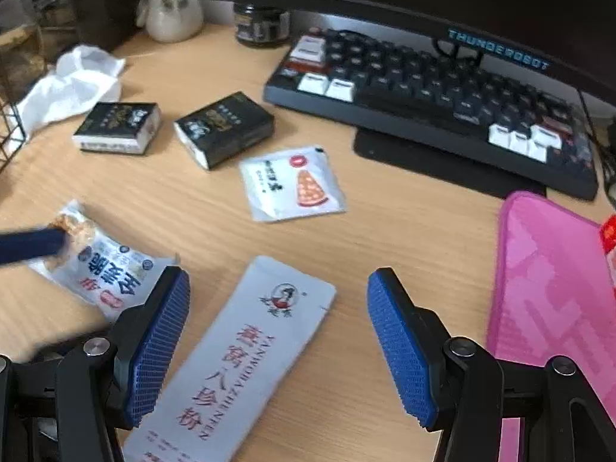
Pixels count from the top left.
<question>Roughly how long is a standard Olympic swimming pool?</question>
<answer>A standard Olympic swimming pool is 50 metres long.</answer>
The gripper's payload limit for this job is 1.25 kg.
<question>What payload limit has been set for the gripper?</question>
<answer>1.25 kg</answer>
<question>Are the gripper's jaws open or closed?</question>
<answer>They are open.</answer>
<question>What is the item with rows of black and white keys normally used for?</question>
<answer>Typing on a computer</answer>
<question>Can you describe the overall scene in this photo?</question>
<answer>A gripper with blue ridged pads reaches over a light wooden desk scattered with small packets and two dark little boxes. A dark keyboard with some white keys sits near the bottom edge of a monitor at the back. A bright pink item lies on the right, and a crumpled white tissue is at the upper left.</answer>
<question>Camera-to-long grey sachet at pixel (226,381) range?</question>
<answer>6 inches.</answer>
